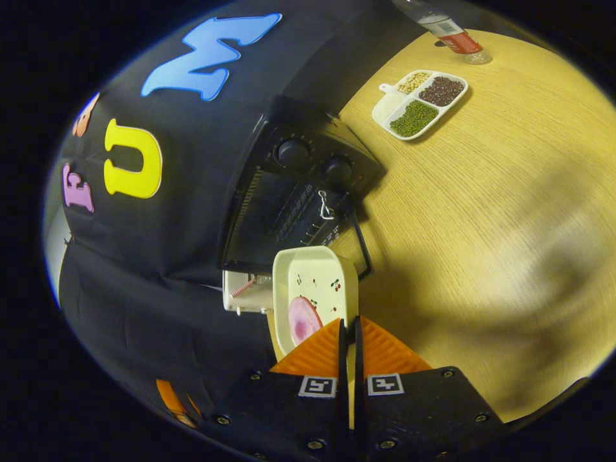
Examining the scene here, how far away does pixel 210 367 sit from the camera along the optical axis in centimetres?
82.4

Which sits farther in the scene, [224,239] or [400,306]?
[224,239]

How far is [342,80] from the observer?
0.374m

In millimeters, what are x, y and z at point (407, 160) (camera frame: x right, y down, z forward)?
(131, -112, 242)

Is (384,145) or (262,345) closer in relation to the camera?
(384,145)

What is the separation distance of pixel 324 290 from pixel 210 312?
108.7 cm

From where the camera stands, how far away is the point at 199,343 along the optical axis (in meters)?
0.941

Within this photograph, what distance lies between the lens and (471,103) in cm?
14.9

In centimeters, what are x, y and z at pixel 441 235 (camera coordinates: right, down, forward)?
(14.0, 0.5, 18.4)

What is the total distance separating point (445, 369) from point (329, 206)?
26.0 cm

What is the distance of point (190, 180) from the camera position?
61.9cm

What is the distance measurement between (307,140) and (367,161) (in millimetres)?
89

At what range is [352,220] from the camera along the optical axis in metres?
0.268

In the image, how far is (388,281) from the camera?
240mm

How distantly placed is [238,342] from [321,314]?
115.3 cm

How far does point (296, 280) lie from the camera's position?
221mm

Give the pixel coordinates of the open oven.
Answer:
[294, 192]

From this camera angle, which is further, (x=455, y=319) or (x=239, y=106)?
(x=239, y=106)
